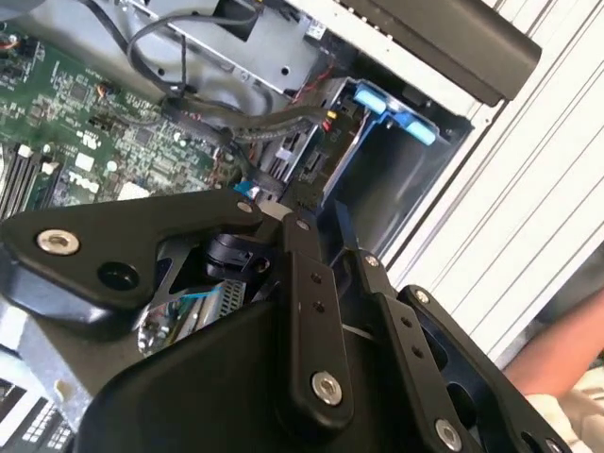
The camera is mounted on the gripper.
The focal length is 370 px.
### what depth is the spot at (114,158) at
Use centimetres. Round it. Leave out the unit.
32

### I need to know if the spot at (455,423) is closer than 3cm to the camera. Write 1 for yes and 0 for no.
0

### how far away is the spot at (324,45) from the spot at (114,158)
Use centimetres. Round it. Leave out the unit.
22

